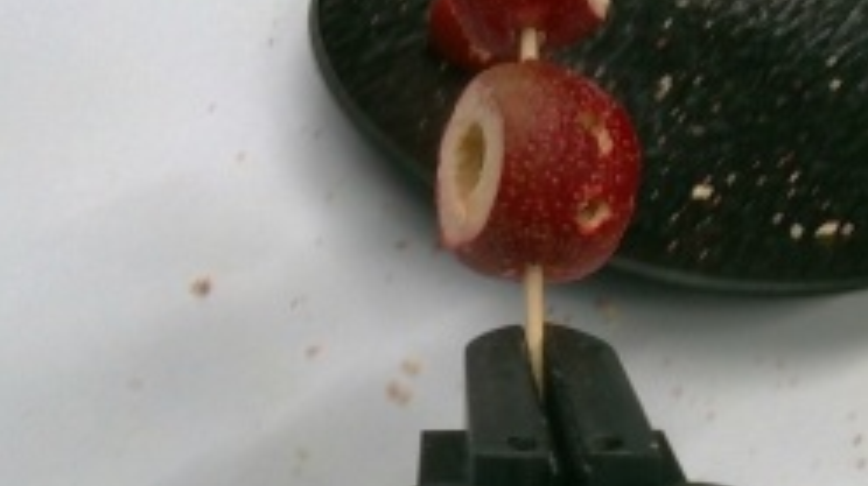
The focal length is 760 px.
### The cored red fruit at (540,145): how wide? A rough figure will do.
around 2 cm

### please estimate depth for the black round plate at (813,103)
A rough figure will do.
around 24 cm

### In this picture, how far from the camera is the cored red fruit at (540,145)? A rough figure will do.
around 8 cm

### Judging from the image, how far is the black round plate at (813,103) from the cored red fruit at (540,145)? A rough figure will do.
around 20 cm

